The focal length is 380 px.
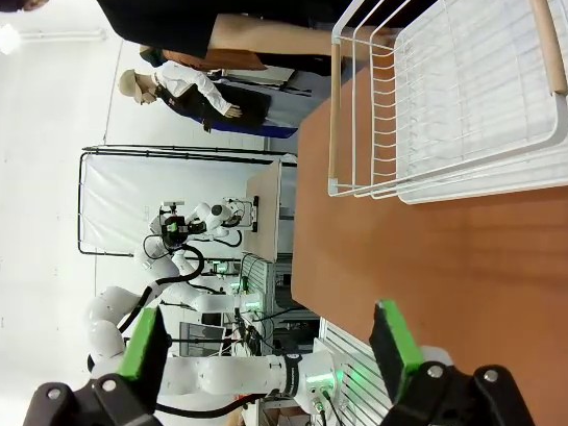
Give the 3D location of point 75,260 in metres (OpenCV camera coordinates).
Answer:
(-2.821, 0.642, 4.536)

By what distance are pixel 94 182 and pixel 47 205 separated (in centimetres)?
164.1

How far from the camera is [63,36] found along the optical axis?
4533mm

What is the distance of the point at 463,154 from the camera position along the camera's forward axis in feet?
1.609

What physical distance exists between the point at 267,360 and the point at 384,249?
528mm

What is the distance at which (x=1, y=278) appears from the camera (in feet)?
13.472

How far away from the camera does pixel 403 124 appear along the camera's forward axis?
2.133 ft

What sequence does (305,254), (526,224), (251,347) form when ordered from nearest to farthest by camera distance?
(526,224)
(305,254)
(251,347)

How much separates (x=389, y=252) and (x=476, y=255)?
23.3 centimetres

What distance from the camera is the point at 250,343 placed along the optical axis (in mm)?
2251

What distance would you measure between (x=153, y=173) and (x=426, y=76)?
3.480 metres

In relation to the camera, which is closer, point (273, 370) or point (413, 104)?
point (413, 104)

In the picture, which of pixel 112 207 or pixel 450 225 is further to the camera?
pixel 112 207

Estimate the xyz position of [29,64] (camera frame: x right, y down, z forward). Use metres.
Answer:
(-3.738, -2.233, 4.355)

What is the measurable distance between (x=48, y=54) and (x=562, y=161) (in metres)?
6.065

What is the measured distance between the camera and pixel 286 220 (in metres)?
2.724

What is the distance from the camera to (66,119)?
4.571 metres

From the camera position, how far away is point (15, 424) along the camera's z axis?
3.852 m

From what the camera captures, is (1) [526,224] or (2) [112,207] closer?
(1) [526,224]

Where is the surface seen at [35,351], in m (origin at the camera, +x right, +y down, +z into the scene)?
(-3.447, 1.923, 4.185)

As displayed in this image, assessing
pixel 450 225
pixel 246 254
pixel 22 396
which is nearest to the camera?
pixel 450 225

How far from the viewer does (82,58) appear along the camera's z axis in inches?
183.38

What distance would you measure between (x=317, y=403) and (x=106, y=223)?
124.65 inches
